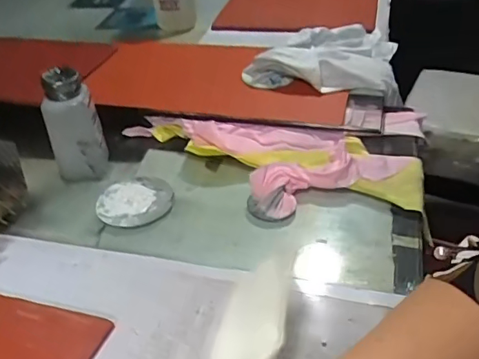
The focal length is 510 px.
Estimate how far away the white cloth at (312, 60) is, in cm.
72.4
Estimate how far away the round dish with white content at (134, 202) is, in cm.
56.9
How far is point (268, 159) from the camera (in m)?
0.573
